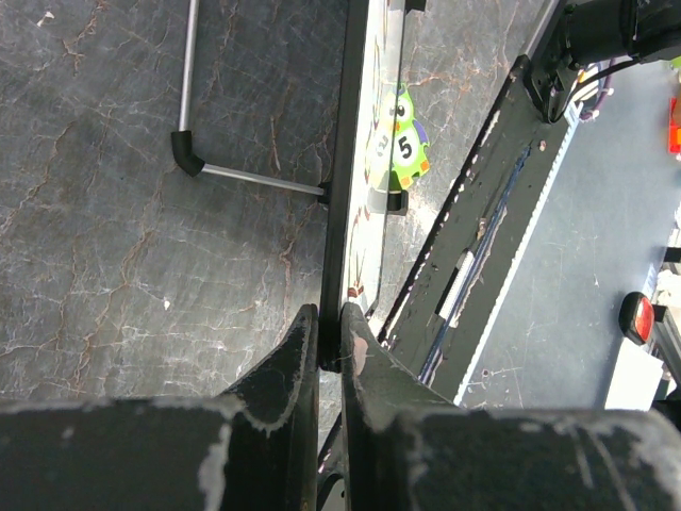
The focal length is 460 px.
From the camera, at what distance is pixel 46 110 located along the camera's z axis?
0.705 feet

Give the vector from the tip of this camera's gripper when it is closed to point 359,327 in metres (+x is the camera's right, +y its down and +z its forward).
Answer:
(0.008, -0.001, -0.030)

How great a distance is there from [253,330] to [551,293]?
1.271 feet

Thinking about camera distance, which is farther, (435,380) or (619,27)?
(619,27)

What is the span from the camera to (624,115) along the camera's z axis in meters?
0.633

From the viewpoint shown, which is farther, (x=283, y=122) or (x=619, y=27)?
(x=619, y=27)

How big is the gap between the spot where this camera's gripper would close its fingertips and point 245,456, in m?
0.108

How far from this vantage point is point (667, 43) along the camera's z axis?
41.9 cm

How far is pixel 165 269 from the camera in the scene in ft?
0.840

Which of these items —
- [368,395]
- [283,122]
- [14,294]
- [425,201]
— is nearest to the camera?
[368,395]

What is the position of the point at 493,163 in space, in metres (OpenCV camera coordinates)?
(0.148, -0.089, 0.446)

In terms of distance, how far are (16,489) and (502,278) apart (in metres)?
0.474

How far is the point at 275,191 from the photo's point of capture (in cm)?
29.7

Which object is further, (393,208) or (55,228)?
(393,208)

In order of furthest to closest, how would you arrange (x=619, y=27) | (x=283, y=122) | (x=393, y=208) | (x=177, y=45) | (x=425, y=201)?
(x=619, y=27), (x=425, y=201), (x=393, y=208), (x=283, y=122), (x=177, y=45)

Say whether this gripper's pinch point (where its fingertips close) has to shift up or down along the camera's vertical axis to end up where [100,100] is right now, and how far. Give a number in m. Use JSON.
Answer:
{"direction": "up", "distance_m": 0.097}

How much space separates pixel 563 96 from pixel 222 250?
1.389 ft

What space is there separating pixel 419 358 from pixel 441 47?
10.43 inches

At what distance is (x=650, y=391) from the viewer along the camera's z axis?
0.780m

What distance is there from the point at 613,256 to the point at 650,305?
11.7 centimetres

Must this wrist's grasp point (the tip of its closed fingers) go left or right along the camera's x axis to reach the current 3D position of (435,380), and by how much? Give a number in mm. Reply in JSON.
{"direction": "right", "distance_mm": 88}

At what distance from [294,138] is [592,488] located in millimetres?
291

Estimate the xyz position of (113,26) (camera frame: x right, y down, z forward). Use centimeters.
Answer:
(-11.5, -11.6, 23.0)

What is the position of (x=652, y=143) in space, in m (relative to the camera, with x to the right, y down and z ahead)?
(0.483, -0.174, 0.711)

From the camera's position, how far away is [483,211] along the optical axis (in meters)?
0.442

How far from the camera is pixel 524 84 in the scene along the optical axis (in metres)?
0.468

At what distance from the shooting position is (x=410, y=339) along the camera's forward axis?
391 millimetres
